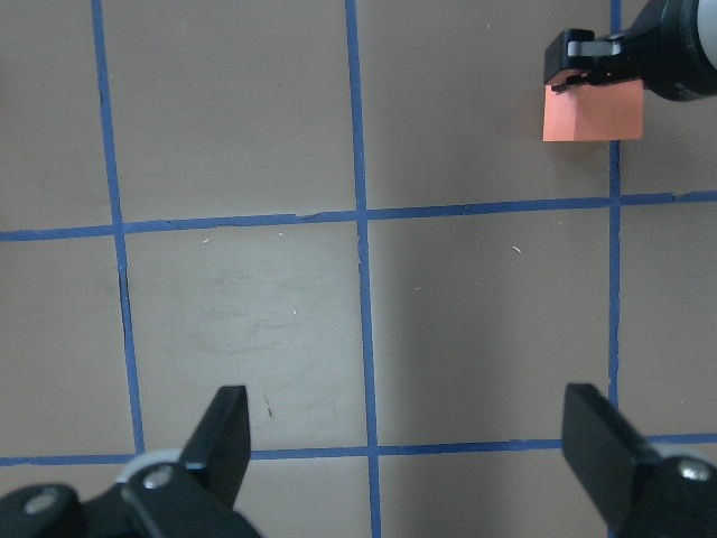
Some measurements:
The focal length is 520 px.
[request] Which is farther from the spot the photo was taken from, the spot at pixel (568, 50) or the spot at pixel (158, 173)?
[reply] The spot at pixel (158, 173).
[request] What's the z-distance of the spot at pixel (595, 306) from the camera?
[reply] 0.507 metres.
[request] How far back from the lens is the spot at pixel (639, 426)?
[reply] 0.520 metres.
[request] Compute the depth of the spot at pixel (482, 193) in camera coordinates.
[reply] 0.499 metres.
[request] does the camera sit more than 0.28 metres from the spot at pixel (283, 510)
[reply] Yes.
